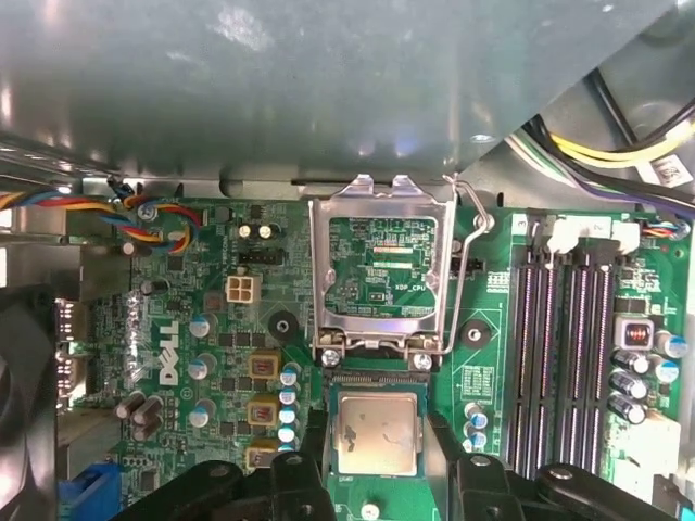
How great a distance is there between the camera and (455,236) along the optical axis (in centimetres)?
16.4

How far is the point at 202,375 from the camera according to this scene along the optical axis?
0.165 meters

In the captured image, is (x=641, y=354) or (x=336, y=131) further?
(x=641, y=354)

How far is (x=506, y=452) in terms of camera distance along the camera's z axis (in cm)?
16.4

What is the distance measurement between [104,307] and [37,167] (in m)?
0.058

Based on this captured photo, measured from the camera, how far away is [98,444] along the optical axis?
6.27 inches

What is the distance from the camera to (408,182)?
132 mm

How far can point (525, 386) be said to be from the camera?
0.162 metres

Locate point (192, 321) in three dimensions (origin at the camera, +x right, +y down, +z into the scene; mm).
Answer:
(-59, 21, 163)

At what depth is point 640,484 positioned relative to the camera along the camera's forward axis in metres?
0.160

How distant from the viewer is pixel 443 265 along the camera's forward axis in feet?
0.475

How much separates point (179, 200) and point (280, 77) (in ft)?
0.390

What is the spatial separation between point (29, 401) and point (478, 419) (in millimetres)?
147

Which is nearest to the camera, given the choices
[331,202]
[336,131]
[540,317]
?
[336,131]

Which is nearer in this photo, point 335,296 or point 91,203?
point 91,203

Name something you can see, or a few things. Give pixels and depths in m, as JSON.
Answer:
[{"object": "metal lid", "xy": [377, 204], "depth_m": 0.139}, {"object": "cpu", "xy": [377, 433], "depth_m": 0.163}, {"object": "socket", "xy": [375, 380], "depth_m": 0.166}]

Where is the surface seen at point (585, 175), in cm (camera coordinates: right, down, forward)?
(8.4, -3.2, 15.1)

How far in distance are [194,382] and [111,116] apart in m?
0.115
